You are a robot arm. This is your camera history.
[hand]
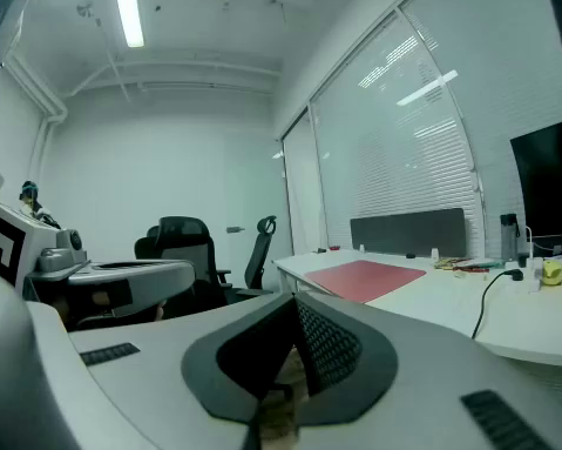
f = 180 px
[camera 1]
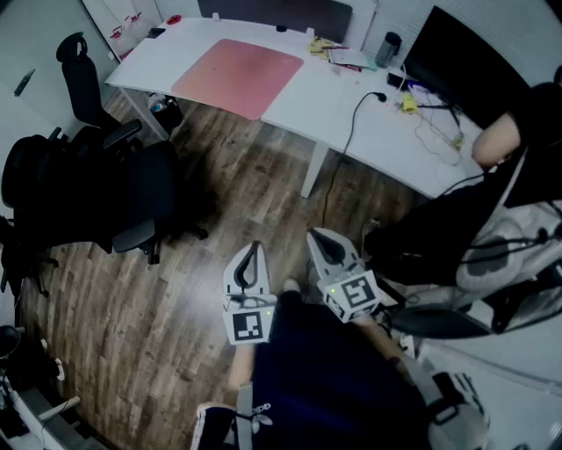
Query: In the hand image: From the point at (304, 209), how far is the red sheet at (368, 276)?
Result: 1.74 metres
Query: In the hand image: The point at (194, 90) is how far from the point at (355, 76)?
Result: 2.43 metres
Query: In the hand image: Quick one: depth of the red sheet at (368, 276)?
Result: 0.72 metres
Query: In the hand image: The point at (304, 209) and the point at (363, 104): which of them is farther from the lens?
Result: the point at (304, 209)
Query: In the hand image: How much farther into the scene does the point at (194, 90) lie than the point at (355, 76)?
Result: 1.10 metres
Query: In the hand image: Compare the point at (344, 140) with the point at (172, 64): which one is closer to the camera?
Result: the point at (344, 140)
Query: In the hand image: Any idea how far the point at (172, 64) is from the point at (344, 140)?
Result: 2.78 metres
